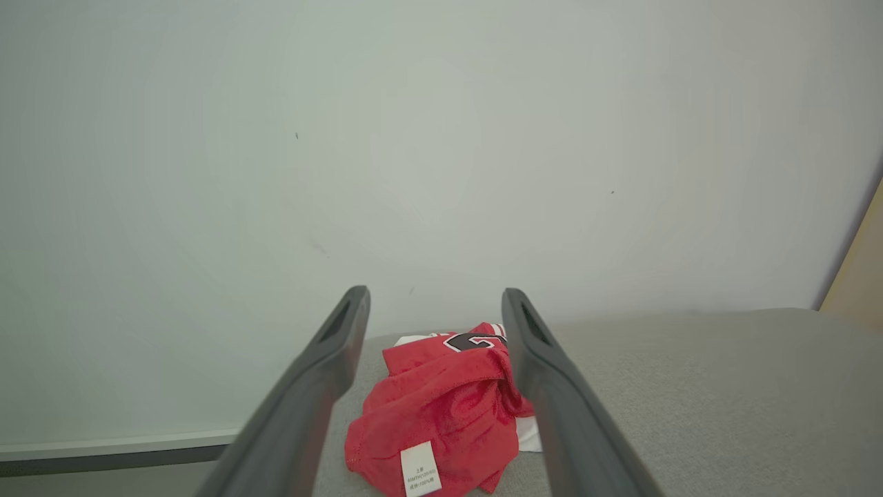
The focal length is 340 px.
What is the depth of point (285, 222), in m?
0.515
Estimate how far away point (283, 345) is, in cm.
59.0
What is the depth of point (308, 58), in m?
0.445
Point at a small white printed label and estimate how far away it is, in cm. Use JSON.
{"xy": [418, 460], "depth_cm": 24.6}
